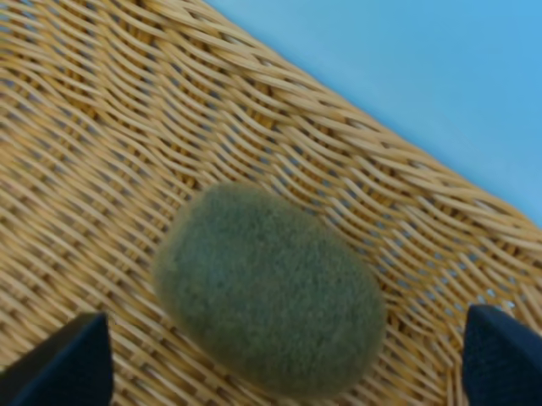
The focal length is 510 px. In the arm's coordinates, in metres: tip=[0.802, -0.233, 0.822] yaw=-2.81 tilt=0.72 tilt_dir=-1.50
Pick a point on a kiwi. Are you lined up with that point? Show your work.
Kiwi: at (271, 288)
Spot straight below the gripper: (264, 342)
Error right in the image ≈ 0.002 m
Error up in the image ≈ 0.015 m
Image right, in the arm's axes = (cos(yaw), sin(yaw)) = (cos(-2.81), sin(-2.81)) = (-0.946, -0.326)
Image up, in the arm's axes = (-sin(yaw), cos(yaw)) = (0.326, -0.946)
Move = error right · image right + error up · image up = 0.002 · (-0.946, -0.326) + 0.015 · (0.326, -0.946) = (0.003, -0.015) m
Goal = tip + move = (0.802, -0.233) + (0.003, -0.015) = (0.805, -0.248) m
Length of the move = √(0.003² + (-0.015)²) = 0.015 m
Lined up (within 0.02 m)? 0.015 < 0.02, so yes
